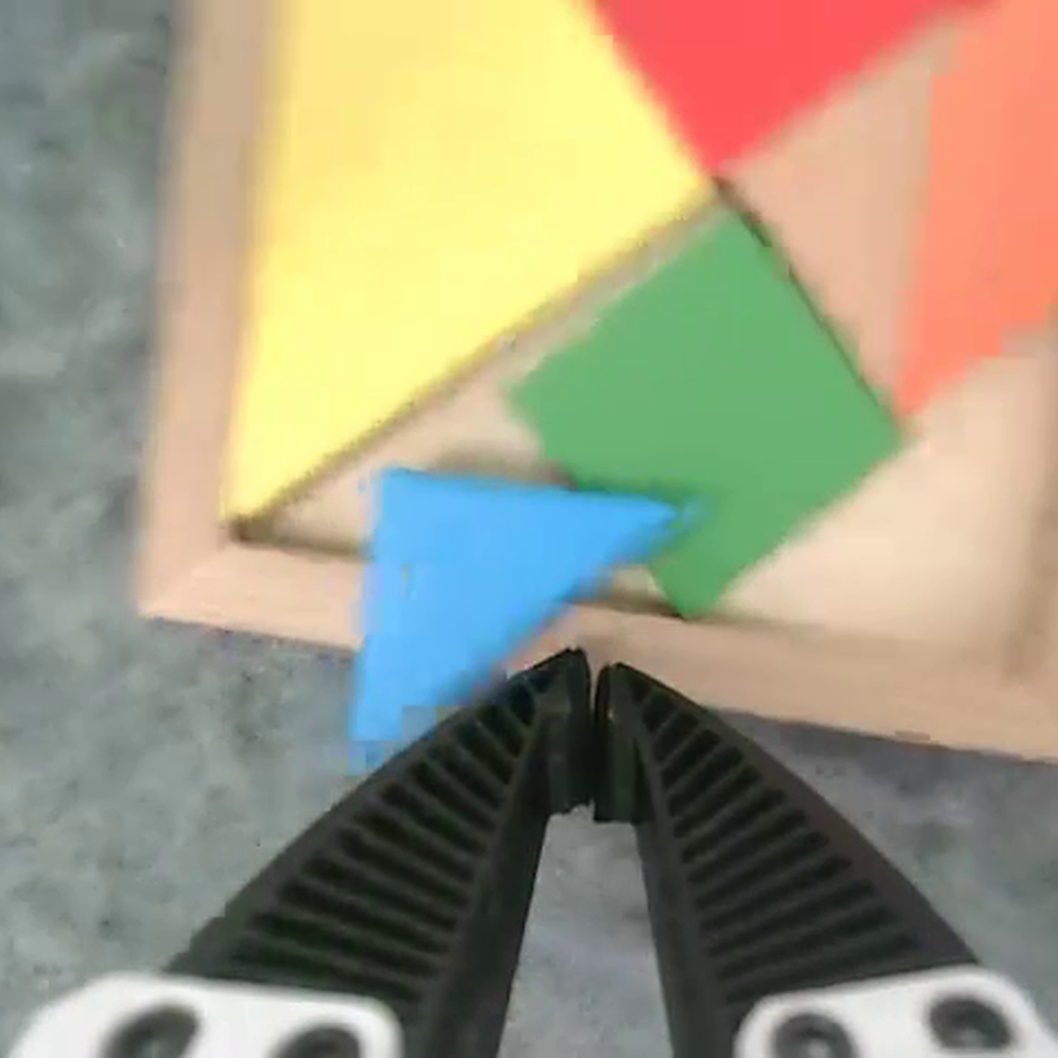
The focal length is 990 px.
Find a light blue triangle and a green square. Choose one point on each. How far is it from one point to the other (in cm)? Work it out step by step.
Light blue triangle: at (461, 598), depth ~ 12.3 cm
Green square: at (715, 395), depth ~ 12.7 cm
Difference across the image ~ 4.1 cm
Depth difference = 12.7 - 12.3 = 0.4 cm
Distance = sqrt(difference across the image**2 + depth difference**2) = sqrt(4.1**2 + 0.4**2) = 4.1 cm
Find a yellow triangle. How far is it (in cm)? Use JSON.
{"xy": [439, 208], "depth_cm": 12.1}
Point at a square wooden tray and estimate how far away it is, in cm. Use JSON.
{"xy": [825, 675], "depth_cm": 13.3}
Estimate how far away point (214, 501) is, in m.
0.12
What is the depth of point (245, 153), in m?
0.12
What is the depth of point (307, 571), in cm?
12.5
